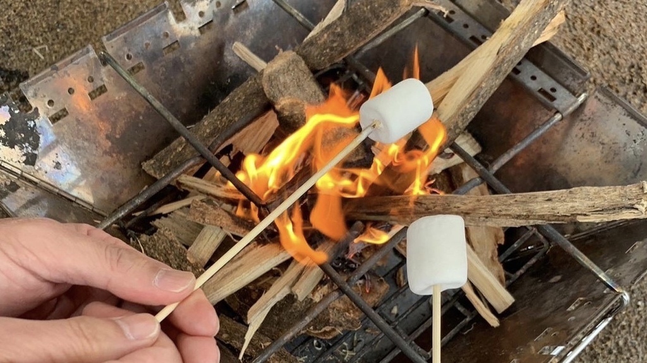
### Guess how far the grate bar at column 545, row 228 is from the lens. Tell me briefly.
Roughly 540 millimeters from the viewpoint.

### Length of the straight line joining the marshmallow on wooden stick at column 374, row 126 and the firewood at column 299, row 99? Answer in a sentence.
The distance is about 64 millimeters.

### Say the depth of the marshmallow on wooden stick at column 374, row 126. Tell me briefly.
Roughly 523 millimeters.

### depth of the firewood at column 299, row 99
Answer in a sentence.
The firewood at column 299, row 99 sits about 567 millimeters away.

